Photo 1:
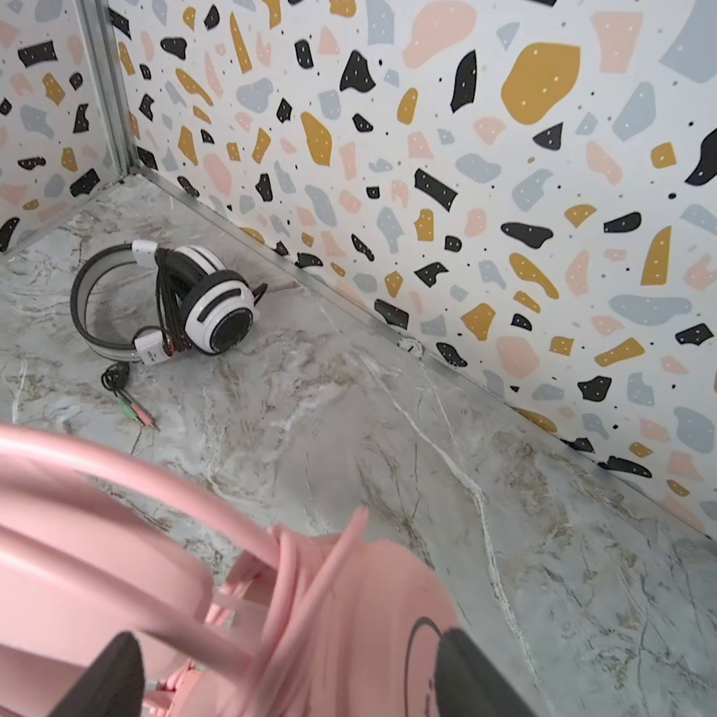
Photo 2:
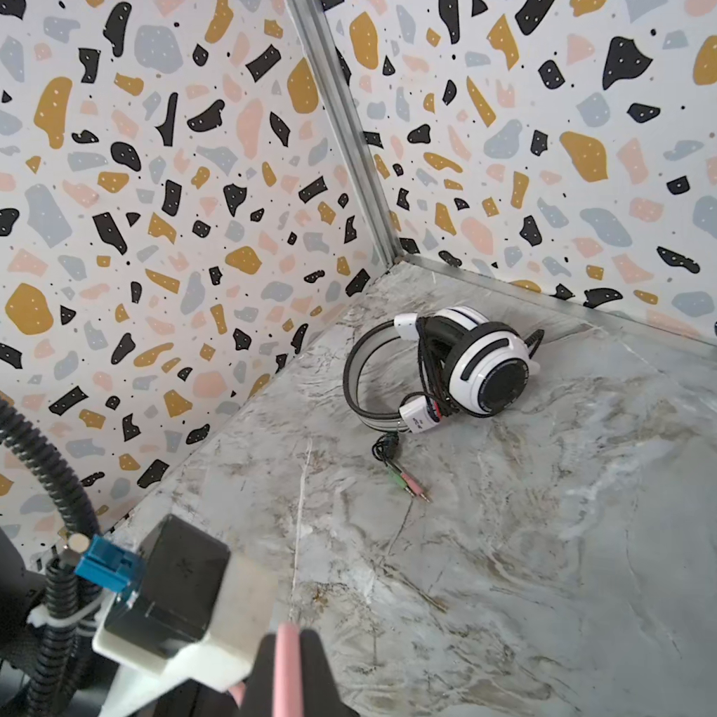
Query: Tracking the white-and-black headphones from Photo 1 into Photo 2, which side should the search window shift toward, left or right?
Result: right
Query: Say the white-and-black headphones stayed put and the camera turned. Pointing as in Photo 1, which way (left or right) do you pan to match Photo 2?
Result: left
